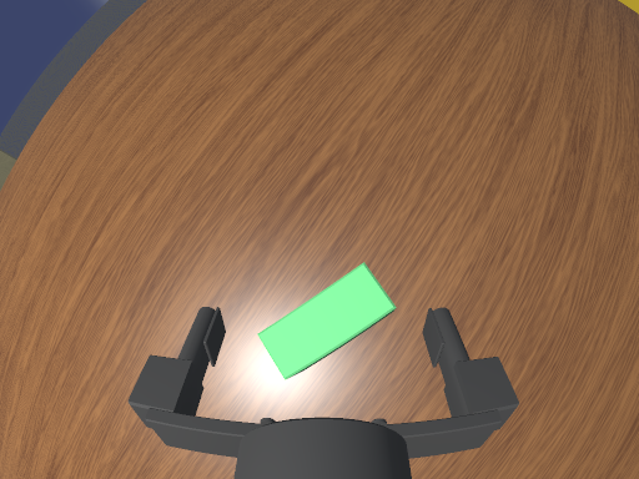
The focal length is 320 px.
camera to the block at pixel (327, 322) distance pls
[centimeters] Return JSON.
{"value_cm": 15.7}
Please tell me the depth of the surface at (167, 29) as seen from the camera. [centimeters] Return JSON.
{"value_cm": 34.2}
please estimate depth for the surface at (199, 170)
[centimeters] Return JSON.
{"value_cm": 25.2}
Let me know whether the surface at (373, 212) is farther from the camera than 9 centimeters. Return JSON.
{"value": true}
